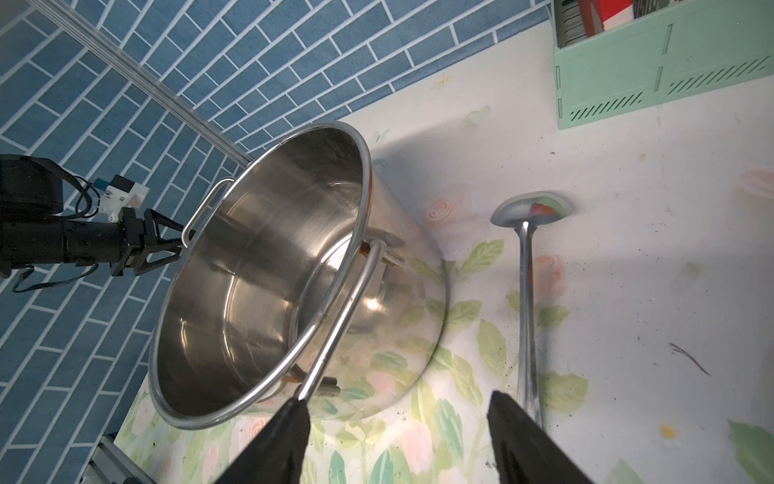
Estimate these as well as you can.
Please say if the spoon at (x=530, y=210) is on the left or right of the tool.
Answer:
right
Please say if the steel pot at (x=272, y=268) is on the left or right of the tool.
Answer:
left
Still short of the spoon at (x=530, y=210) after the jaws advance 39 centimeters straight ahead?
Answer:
No
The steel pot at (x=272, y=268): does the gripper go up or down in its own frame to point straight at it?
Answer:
down
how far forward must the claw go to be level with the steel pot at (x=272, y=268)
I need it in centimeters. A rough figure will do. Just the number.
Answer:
27
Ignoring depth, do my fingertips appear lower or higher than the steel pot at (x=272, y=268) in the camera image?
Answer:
Lower
